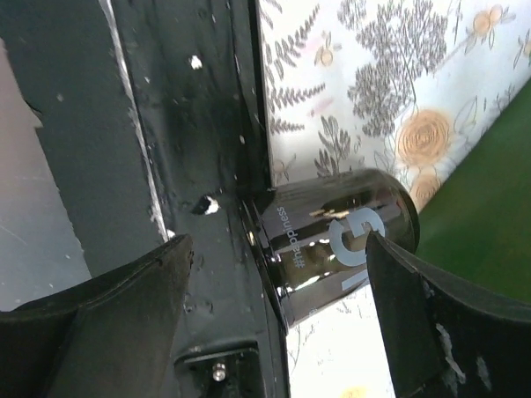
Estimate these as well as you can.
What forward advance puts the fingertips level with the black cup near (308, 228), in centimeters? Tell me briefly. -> 1.5cm from the fingertips.
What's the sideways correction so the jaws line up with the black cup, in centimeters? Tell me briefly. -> From here, 1.4cm to the right.
